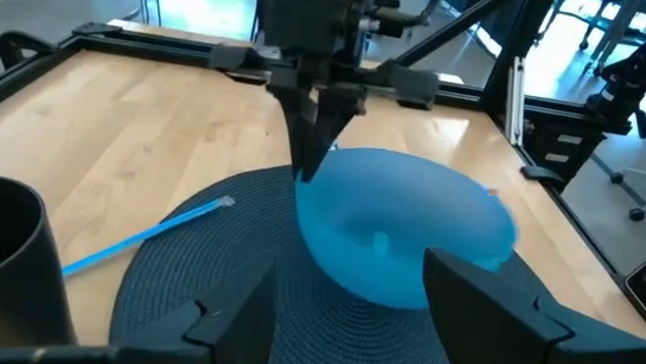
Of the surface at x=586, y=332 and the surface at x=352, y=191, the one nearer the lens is the surface at x=586, y=332.
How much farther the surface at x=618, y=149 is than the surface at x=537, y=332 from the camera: 2.422 m.
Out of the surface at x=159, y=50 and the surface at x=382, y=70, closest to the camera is the surface at x=382, y=70.
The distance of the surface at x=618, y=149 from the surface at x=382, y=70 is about 2.871 m.
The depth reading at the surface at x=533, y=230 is 0.446 m.
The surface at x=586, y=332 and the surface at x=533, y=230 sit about 0.436 m from each other.
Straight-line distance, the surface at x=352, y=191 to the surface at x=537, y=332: 0.295 m.
